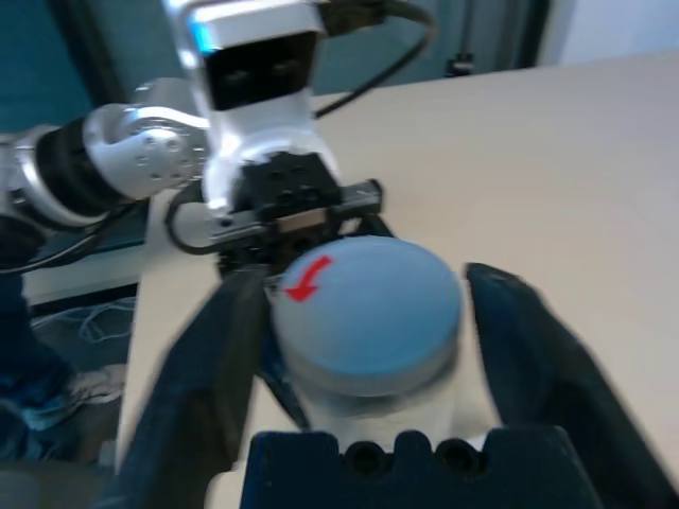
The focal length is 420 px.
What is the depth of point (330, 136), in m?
0.606
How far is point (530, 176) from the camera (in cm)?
49.5
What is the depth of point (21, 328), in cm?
85.8
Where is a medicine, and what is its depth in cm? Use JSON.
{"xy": [366, 306], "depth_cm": 11.5}
